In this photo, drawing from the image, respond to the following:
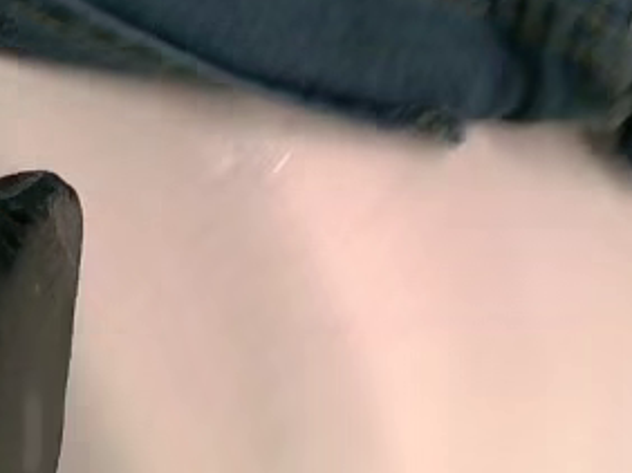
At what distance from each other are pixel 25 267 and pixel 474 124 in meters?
0.140

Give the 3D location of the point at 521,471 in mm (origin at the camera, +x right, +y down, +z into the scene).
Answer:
(45, 51, 198)

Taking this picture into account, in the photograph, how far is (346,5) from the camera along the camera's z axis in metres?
0.189

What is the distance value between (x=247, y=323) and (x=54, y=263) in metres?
0.105

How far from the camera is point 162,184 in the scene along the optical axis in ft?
0.621

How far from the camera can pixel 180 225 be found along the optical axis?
190 millimetres

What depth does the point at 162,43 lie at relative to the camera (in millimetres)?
182

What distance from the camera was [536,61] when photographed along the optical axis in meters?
0.192

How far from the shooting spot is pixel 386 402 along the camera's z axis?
0.195 m

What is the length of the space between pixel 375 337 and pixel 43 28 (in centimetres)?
9.7

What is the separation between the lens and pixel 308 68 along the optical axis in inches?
7.45

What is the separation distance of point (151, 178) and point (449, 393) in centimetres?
8.1

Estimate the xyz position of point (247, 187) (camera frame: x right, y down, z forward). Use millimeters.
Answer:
(-15, -11, 193)

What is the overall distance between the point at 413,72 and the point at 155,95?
0.187 ft

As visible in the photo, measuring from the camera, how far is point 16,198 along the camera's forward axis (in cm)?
8.3

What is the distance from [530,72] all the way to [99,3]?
3.74 inches

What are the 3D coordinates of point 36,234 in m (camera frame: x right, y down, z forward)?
(-0.026, 0.000, 0.081)

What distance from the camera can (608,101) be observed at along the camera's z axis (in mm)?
193
